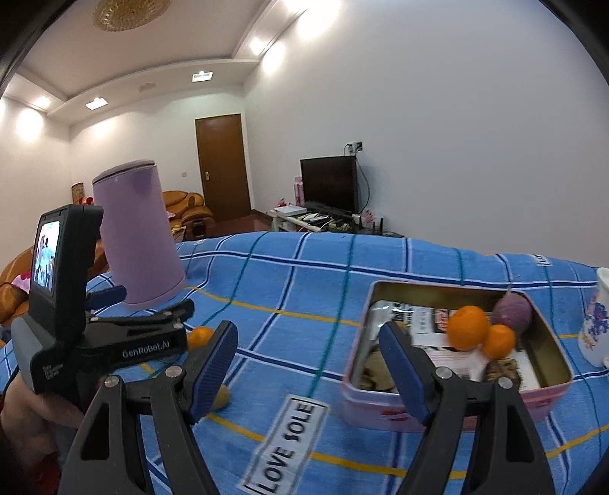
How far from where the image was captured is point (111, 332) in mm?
113

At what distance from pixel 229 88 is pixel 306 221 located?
365.9 cm

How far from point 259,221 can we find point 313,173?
2160 mm

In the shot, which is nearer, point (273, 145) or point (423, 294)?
point (423, 294)

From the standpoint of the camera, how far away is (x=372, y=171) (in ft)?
5.286

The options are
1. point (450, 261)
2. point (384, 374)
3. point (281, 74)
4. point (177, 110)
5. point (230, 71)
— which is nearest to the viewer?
point (384, 374)

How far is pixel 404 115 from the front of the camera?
1.189 meters

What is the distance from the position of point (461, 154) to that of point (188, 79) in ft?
13.802

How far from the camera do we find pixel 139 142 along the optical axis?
117.06 inches

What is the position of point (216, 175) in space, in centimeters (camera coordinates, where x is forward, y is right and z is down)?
(393.2, -170.5, -163.8)

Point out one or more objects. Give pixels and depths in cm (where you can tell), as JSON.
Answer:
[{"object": "orange", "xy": [200, 337], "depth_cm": 21.0}, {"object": "white patterned mug", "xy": [596, 324]}, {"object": "purple passion fruit", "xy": [512, 313]}, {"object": "pink tin box", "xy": [369, 408], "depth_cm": 12.9}, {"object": "tall purple canister", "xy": [137, 236], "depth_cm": 28.3}]

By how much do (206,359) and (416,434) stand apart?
159 millimetres

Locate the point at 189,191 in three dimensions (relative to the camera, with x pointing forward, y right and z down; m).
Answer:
(3.774, -2.163, -1.307)

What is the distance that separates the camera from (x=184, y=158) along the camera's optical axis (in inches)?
139.14

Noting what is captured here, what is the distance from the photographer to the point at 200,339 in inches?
8.20

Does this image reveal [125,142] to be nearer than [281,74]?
No

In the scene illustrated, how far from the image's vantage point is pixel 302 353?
0.223 meters

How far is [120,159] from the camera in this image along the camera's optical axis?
2869mm
